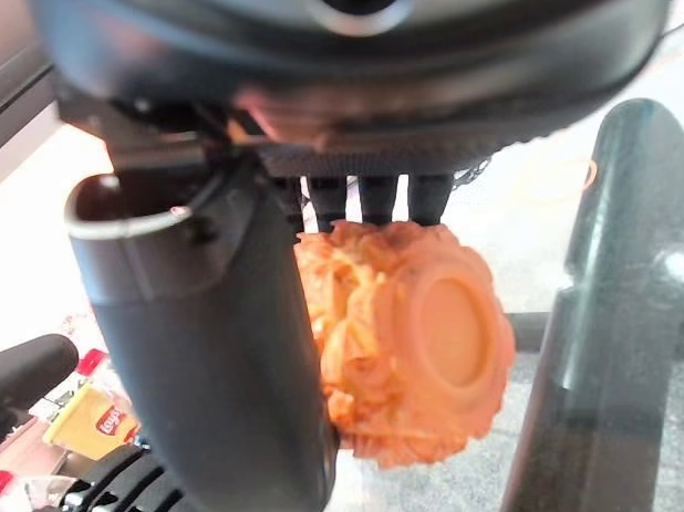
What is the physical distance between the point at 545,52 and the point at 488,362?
81mm

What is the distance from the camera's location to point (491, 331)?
100 mm

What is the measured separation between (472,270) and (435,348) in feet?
0.085

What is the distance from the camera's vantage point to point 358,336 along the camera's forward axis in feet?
0.287

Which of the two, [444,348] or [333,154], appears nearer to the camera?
[333,154]

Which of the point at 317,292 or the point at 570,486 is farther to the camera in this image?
the point at 570,486

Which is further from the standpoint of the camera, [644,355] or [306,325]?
[644,355]

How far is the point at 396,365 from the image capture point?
8.8 centimetres

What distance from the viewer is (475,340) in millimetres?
97

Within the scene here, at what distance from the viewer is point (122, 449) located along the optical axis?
18.7 cm

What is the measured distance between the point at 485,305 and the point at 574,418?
4.01 inches

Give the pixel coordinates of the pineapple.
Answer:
(416, 335)

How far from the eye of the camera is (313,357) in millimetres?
73

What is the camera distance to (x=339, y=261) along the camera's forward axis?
9.8 cm

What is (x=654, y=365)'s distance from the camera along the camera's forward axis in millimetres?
148

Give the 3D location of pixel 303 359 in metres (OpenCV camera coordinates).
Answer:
(-0.008, 0.021, 0.067)

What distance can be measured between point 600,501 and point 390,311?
132mm

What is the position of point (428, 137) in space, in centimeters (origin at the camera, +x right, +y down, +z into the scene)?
(1.4, -1.9, 5.5)
